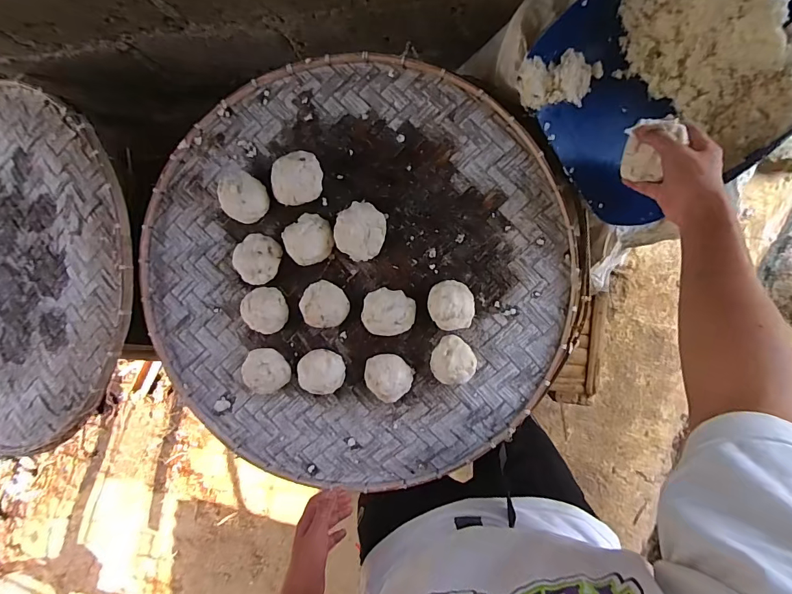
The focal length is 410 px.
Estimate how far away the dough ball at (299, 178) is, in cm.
67.5
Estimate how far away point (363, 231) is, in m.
0.641
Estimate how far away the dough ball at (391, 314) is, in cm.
65.4
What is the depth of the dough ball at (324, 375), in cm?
68.3
